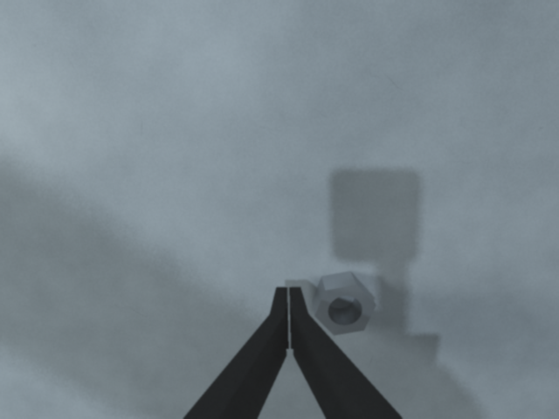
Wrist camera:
Operator: Let me know whether the nut seen at (x=347, y=314) is farther from the camera than 30 centimeters.
(A) No
(B) Yes
Robot: A
Operator: What's the distance to the point at (x=440, y=30) from the camera position?
(A) 74.9 centimeters
(B) 21.5 centimeters
(C) 40.2 centimeters
(D) 11.6 centimeters
Robot: D
Operator: For this image, determine the depth of the point at (x=161, y=412).
(A) 25.4 centimeters
(B) 17.2 centimeters
Robot: B
Operator: The point at (x=541, y=27) is how far from the camera?
(A) 11.5 centimeters
(B) 6.7 centimeters
Robot: A
Operator: the depth at the point at (x=47, y=86)?
(A) 12.3 centimeters
(B) 19.4 centimeters
(C) 4.9 centimeters
(D) 7.8 centimeters
Robot: A
Operator: In this photo, does the point at (x=27, y=82) lie less than 5 centimeters from the point the shot was taken from?
(A) No
(B) Yes
Robot: A
